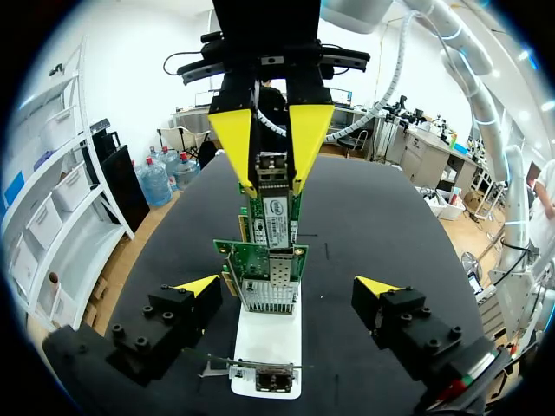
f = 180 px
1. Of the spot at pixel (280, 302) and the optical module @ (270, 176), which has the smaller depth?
optical module @ (270, 176)
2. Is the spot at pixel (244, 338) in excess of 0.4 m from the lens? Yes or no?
No
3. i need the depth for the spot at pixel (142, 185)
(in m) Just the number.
1.338
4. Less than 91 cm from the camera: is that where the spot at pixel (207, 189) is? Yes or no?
Yes
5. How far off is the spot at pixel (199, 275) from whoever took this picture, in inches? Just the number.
9.9
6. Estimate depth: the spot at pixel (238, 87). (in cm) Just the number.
10.4
